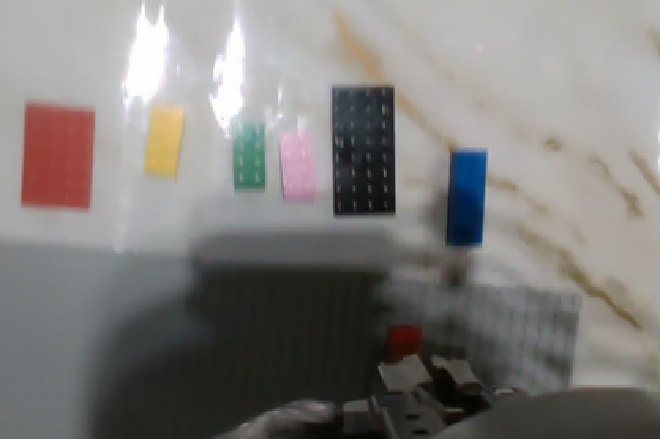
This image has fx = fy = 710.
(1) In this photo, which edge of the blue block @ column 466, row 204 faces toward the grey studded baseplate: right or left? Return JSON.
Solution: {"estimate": "left"}
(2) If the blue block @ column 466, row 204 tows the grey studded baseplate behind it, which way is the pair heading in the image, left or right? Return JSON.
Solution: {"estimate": "right"}
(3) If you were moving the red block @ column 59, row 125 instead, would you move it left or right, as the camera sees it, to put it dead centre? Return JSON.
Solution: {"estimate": "right"}
